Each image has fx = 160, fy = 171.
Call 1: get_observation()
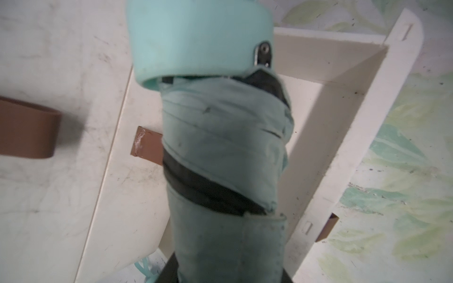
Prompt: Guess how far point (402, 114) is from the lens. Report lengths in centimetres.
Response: About 14.3 cm

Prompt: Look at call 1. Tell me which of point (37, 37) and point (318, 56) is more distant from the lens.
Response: Point (318, 56)

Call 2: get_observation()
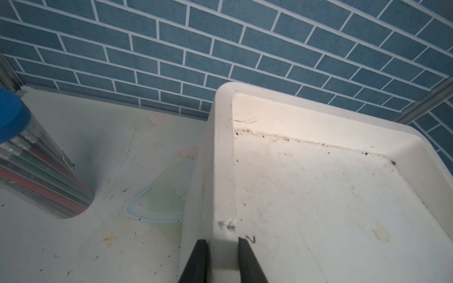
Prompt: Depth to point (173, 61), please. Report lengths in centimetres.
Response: About 39.7 cm

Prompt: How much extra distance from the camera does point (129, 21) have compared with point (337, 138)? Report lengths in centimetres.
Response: About 16.1 cm

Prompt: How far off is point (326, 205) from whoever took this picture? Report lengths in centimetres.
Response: About 13.9 cm

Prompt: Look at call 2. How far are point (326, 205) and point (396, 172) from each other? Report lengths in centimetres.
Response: About 12.8 cm

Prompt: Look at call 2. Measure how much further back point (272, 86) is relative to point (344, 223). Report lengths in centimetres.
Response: About 31.7 cm

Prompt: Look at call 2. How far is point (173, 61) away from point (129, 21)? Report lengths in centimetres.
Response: About 10.7 cm

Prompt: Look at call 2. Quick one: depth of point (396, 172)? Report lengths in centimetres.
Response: About 18.8 cm

